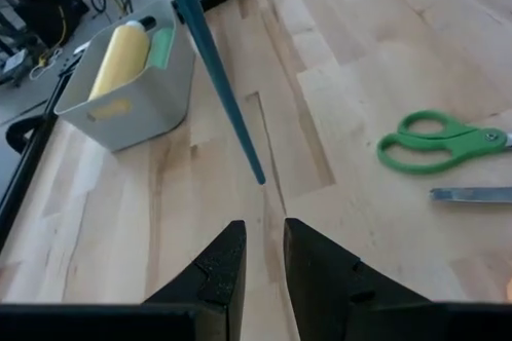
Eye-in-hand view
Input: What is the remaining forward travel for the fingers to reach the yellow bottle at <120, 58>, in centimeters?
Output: About 33.1 cm
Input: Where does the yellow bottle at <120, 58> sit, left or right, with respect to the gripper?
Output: Left
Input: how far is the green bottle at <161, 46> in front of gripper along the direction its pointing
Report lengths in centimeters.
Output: About 37.1 cm
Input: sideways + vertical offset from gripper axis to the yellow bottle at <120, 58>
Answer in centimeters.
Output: Left by 14.8 cm; up by 5.2 cm
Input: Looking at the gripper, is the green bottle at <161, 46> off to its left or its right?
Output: Left
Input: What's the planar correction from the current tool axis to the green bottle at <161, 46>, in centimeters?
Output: Left by 10.5 cm; up by 6.5 cm
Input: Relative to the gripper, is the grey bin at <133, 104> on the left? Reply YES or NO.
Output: YES
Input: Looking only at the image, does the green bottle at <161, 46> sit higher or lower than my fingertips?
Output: Higher
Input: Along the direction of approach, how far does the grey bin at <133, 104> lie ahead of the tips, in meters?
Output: About 0.269 m
